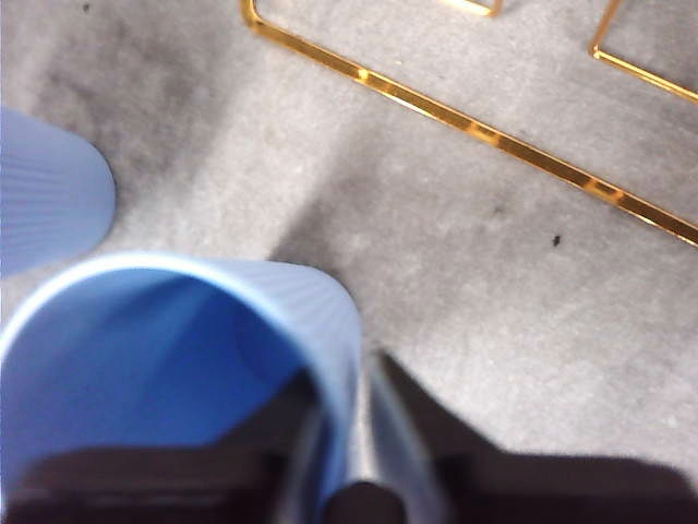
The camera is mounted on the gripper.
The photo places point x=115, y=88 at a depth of 8.2 in.
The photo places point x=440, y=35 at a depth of 7.2 in.
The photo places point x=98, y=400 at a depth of 5.1 in.
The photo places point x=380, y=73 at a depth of 7.4 in.
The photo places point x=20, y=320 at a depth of 4.2 in.
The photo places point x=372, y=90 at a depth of 7.4 in.
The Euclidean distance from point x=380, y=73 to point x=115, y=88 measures 4.4 in.
